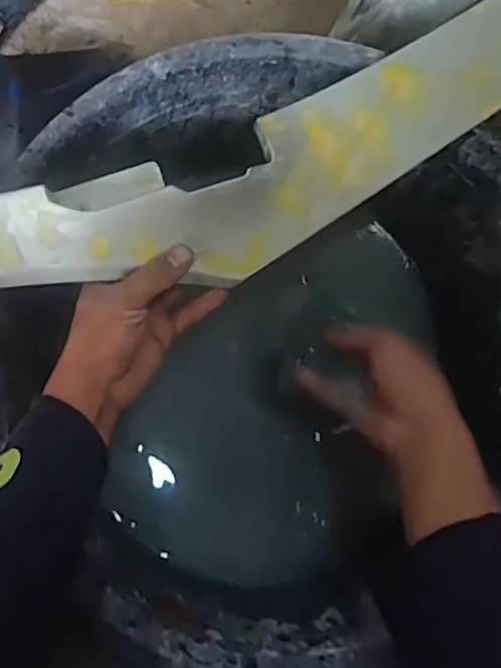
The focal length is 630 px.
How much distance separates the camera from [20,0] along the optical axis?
652mm

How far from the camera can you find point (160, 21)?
2.304 feet

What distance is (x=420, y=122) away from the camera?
0.474 metres

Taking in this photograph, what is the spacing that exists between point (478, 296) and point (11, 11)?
1.928ft

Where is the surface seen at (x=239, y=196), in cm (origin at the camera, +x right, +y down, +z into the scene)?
(-0.9, -10.2, 44.3)

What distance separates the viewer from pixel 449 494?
1.427 ft

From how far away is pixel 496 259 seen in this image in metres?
0.546

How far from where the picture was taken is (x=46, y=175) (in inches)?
19.05

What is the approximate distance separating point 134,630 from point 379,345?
0.254 metres

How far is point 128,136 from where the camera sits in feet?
1.706

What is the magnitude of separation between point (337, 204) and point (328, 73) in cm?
12.7

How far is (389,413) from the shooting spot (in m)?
0.473

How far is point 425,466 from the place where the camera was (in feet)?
1.470

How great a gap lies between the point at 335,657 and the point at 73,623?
172mm

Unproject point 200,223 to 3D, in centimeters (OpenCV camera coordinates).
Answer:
(-3.7, -8.2, 44.0)

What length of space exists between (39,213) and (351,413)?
27.7 centimetres

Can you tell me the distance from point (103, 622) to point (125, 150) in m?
0.355

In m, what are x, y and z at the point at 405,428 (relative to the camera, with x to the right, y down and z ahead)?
(0.098, 0.054, 0.463)
